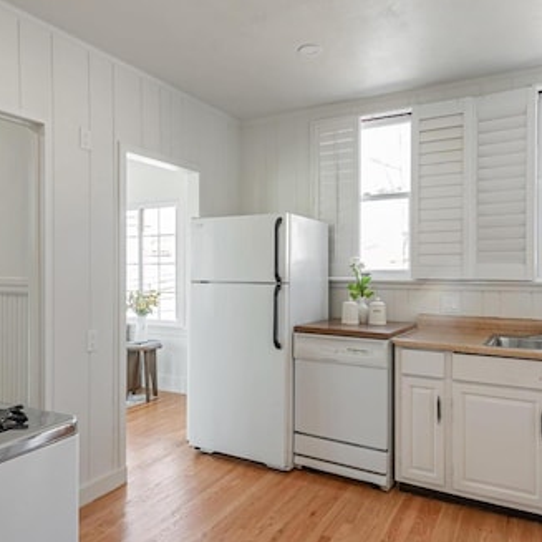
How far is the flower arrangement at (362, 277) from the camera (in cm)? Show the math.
Opposite edges: (356, 258), (362, 300)
Actual size ≈ 29.7 cm
Apparent size = √((362 − 356)² + (300 − 258)²) = 42 px
Focal length ≈ 500 px
Distance from the camera = focal length × actual size ÷ apparent size = 500 × 29.7 ÷ 42 = 353.6 cm
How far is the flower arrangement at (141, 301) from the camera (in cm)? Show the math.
Opposite edges: (127, 303), (159, 303)
Actual size ≈ 34.6 cm
Apparent size = 159 − 127 = 32 px
Distance from the camera = focal length × actual size ÷ apparent size = 500 × 34.6 ÷ 32 = 540.6 cm
